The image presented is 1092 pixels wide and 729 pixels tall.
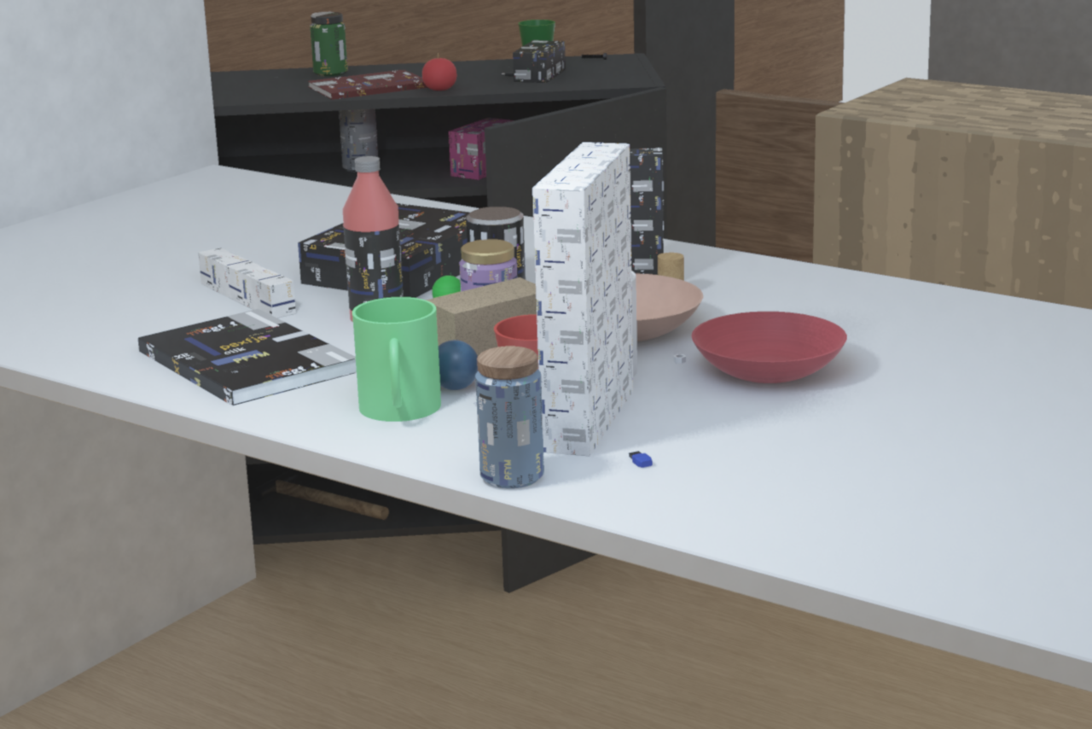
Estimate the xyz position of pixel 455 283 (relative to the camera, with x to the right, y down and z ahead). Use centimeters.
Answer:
(-11.4, -10.2, 240.2)

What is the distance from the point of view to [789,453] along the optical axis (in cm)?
194.5

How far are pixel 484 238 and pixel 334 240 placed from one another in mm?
234

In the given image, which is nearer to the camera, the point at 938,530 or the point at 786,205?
the point at 938,530

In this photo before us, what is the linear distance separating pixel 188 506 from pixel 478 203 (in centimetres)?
86.3

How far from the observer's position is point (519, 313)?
2.222m

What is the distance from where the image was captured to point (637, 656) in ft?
10.317

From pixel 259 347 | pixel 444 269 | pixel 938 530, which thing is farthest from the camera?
pixel 444 269

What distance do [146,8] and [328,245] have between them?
2.408 ft

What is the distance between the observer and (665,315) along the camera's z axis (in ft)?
7.702

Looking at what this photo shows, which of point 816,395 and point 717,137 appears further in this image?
point 717,137

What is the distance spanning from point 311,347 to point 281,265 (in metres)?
0.409

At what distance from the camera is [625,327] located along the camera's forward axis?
81.49 inches

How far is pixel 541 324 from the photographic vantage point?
191.8cm

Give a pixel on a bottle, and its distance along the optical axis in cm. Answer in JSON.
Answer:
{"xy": [371, 238], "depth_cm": 233.0}

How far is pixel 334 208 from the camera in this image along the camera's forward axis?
9.512 ft

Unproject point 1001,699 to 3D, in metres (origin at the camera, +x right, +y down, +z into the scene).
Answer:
(0.717, 0.526, 2.978)

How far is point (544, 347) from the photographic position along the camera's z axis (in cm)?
192.5
